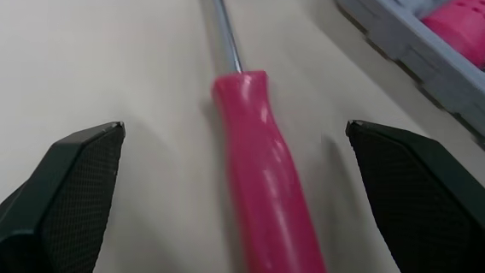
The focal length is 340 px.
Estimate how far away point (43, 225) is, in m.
0.057
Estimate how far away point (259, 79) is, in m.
0.103
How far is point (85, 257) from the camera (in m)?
0.071
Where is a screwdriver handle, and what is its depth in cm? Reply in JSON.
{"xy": [266, 179], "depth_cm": 8.9}
